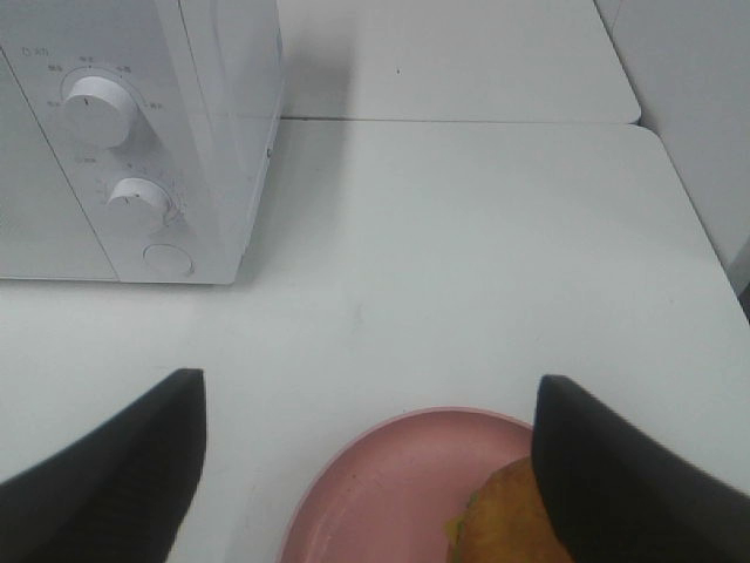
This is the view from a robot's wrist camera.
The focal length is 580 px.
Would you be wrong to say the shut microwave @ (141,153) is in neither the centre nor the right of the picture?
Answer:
No.
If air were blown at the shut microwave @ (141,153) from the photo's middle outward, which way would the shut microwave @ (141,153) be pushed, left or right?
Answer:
Left.
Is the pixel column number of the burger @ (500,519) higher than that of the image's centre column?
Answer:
Yes.
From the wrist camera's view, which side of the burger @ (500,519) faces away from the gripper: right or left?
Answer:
Right.
